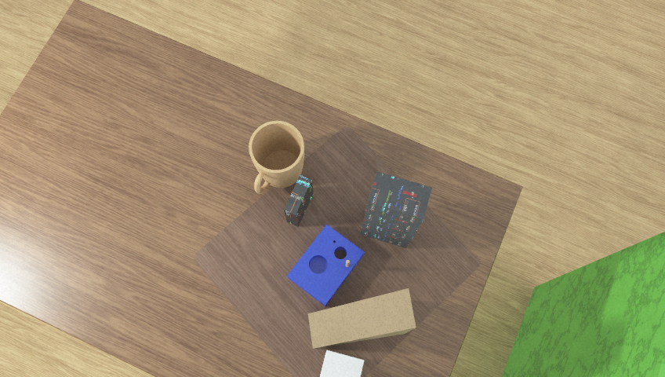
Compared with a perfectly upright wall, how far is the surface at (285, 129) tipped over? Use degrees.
2 degrees.
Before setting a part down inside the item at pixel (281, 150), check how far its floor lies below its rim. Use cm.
11.2 cm.
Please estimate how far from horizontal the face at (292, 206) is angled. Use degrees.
0 degrees.
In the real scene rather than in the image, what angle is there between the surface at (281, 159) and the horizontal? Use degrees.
0 degrees.
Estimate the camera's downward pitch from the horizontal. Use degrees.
74 degrees.
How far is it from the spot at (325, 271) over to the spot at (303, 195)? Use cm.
13.6 cm.
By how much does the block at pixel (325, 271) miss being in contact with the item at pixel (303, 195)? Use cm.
4.1 cm.
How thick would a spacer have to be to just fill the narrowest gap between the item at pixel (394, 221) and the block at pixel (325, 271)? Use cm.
2.5 cm.
